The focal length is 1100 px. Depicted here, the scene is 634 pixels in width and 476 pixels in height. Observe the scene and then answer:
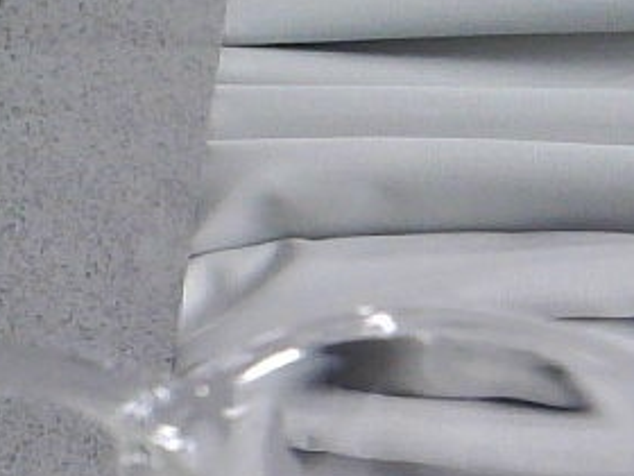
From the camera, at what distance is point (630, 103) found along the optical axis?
0.539m

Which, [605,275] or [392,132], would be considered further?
[392,132]

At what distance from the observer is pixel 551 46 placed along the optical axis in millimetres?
596

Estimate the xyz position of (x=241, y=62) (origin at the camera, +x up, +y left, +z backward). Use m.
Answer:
(0.096, 0.041, -0.631)

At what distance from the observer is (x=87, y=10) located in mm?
498

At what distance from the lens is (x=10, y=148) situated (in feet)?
1.475

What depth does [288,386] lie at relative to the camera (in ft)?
0.390

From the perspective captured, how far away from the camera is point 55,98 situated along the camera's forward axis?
18.84 inches

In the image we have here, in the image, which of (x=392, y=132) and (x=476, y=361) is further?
(x=392, y=132)

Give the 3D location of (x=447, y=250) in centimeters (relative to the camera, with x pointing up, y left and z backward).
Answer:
(-0.6, -6.6, -55.8)

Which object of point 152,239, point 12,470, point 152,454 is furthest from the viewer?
point 152,239

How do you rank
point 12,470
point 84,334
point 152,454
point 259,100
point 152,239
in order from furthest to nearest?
point 259,100, point 152,239, point 84,334, point 12,470, point 152,454

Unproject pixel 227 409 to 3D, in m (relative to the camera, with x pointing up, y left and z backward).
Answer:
(-0.018, 0.009, -0.114)

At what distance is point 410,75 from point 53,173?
21.4 centimetres

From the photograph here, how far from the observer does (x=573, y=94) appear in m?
0.550

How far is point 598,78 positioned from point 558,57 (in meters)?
0.027

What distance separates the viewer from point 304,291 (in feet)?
1.890

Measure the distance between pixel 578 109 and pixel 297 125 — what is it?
0.150 m

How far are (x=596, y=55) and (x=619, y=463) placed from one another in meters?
0.503

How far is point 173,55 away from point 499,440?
478 millimetres

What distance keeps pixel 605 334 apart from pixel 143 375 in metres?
0.226

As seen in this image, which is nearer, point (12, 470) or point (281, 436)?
point (281, 436)

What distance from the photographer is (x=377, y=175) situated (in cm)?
57.2
